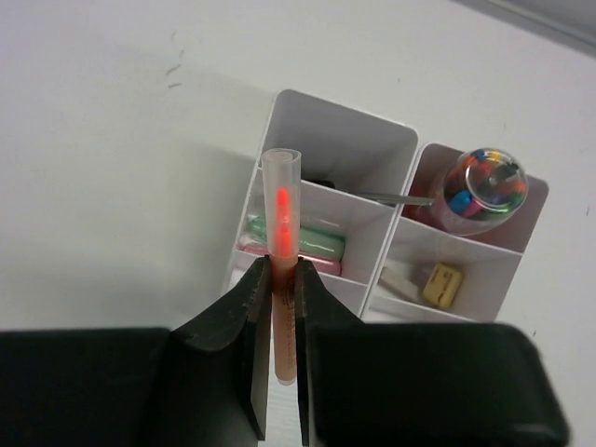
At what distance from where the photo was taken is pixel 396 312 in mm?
320

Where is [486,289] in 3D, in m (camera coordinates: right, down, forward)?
(0.139, 0.049, 0.273)

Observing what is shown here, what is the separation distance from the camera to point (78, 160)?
317 mm

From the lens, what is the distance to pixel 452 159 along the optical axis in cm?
23.7

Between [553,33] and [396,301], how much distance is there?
462mm

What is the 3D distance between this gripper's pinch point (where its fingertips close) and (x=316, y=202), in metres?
0.116

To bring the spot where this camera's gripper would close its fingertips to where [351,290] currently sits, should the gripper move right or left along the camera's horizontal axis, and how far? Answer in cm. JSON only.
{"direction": "right", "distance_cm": 4.1}

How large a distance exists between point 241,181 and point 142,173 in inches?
3.48

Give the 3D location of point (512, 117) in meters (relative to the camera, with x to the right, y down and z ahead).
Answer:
(0.246, -0.123, 0.421)

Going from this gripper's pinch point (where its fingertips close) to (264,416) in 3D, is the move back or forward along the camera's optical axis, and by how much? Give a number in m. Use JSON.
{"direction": "back", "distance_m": 0.036}

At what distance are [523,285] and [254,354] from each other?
0.372m

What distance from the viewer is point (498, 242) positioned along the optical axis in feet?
0.878

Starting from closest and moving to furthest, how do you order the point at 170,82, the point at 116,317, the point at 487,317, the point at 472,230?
the point at 472,230 < the point at 487,317 < the point at 116,317 < the point at 170,82

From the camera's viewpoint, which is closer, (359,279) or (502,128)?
(359,279)

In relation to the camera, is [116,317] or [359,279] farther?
[116,317]

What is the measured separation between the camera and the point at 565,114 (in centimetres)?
43.7

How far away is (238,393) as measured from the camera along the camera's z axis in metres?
0.068

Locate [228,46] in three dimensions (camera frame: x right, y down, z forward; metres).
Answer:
(-0.075, -0.182, 0.372)

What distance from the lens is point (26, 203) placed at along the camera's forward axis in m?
0.301

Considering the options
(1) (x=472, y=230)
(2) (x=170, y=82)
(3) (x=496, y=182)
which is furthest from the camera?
(2) (x=170, y=82)

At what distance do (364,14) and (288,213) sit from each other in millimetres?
373

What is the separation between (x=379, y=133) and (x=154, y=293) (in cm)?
21.9

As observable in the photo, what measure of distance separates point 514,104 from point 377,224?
0.294m

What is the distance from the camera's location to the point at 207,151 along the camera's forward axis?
341mm

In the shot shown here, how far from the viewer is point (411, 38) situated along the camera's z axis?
1.374 feet

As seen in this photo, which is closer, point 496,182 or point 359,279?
point 496,182

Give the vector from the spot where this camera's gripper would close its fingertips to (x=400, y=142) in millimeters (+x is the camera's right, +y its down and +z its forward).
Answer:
(73, -73, 95)
